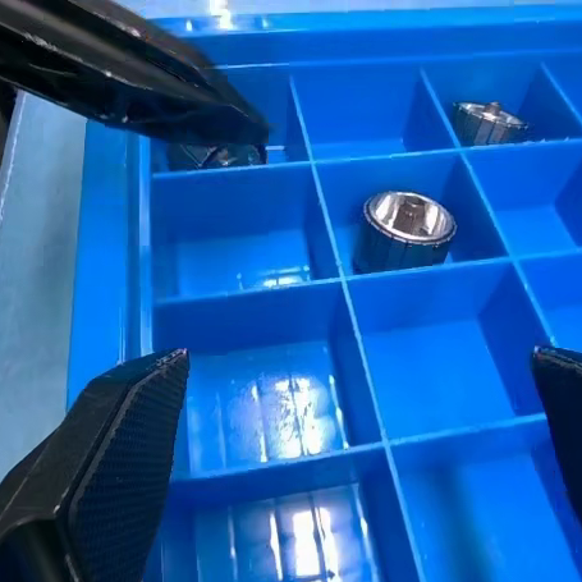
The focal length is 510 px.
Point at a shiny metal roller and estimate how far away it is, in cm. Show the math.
Location: (407, 230)
Opposite edges: (361, 232), (454, 232)
Apparent span = 454 - 361 = 93 px
True span ≈ 3.1 cm
Distance from the camera = focal length × true span / apparent span = 510 × 3.1 / 93 = 17.0 cm
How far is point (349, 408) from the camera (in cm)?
15.2
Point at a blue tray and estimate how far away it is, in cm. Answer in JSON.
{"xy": [365, 467], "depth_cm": 12.7}
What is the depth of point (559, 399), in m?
0.092
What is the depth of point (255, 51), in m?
0.178
